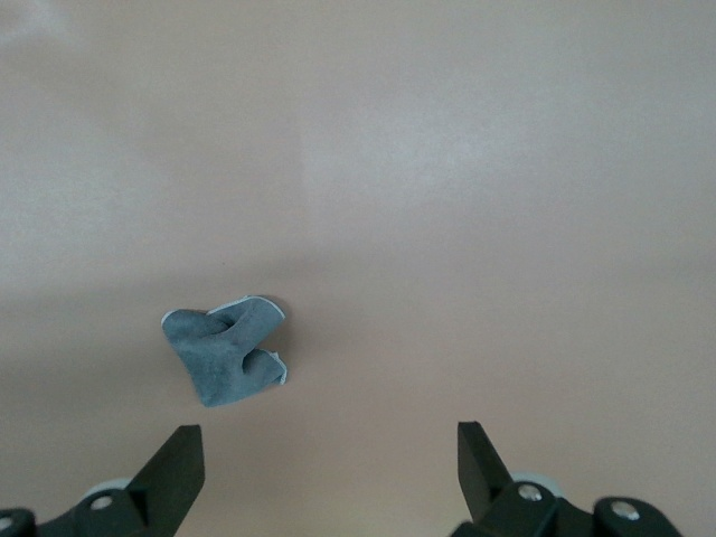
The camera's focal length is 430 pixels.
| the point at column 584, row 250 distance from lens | 60.9 cm |
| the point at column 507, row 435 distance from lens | 65.5 cm |
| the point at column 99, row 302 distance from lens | 61.9 cm |
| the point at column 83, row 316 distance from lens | 62.1 cm |
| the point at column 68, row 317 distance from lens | 62.1 cm |
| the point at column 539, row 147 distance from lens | 58.4 cm |
